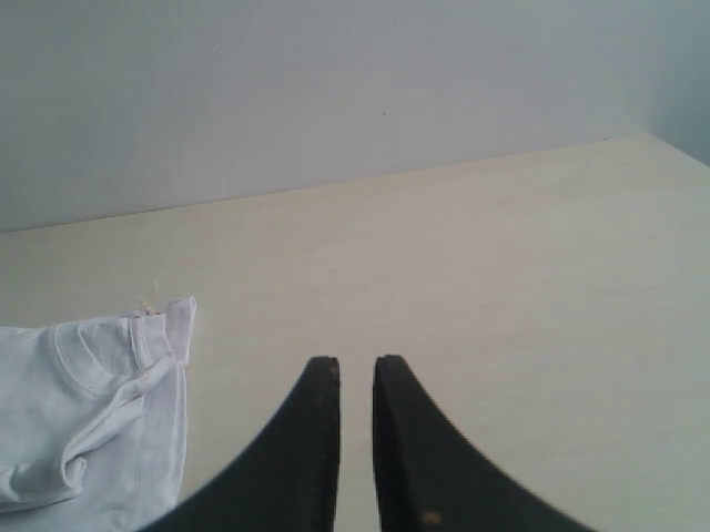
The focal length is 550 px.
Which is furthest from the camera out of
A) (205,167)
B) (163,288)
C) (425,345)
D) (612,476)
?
(205,167)

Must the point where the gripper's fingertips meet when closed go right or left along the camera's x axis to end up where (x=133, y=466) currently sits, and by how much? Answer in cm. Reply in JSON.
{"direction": "left", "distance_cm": 13.4}

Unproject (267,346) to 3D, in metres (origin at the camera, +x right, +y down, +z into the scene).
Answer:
(-0.066, 0.079, 0.427)

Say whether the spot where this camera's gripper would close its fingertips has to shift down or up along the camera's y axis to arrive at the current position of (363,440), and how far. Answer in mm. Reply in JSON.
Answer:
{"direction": "down", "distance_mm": 87}

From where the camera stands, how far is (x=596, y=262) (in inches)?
18.71

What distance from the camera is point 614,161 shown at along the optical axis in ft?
2.121

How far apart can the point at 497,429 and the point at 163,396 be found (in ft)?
0.726

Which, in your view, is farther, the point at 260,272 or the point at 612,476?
the point at 260,272

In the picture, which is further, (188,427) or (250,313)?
(250,313)

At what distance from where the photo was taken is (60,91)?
58.3 centimetres

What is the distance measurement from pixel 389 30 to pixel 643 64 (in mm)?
307

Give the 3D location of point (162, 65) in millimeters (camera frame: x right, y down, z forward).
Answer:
(-200, -189, 580)

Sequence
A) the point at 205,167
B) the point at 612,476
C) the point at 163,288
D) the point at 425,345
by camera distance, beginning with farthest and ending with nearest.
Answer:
the point at 205,167 → the point at 163,288 → the point at 425,345 → the point at 612,476

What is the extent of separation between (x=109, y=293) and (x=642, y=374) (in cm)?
45.3

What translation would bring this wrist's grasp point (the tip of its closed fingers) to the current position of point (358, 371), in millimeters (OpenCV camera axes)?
(3, 57, 272)

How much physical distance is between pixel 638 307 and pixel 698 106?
0.408 meters

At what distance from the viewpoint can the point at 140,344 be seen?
0.404 metres

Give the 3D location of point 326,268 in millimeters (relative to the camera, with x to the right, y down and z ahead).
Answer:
(-25, 22, 516)

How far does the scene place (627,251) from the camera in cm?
48.5

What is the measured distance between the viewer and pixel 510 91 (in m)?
0.645

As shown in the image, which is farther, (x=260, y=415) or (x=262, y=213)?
(x=262, y=213)

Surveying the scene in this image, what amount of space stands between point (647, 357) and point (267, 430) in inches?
14.22

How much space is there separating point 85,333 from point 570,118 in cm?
58.0

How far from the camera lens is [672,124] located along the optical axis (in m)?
0.699

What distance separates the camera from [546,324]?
41.4 cm

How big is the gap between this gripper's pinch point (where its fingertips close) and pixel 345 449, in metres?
0.233

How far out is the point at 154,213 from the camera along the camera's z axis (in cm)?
66.9
